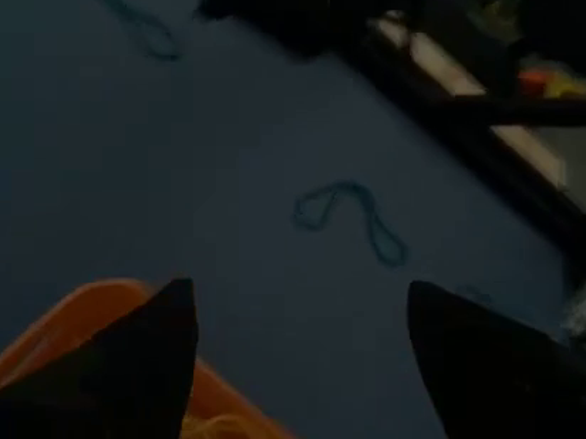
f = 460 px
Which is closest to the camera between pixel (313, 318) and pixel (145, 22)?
Pixel (313, 318)
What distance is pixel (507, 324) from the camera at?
3.3 in
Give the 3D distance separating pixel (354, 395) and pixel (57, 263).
7.7 in
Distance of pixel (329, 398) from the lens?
11.2 in
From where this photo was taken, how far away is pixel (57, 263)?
9.3 in
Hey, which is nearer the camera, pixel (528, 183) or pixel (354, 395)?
Pixel (354, 395)
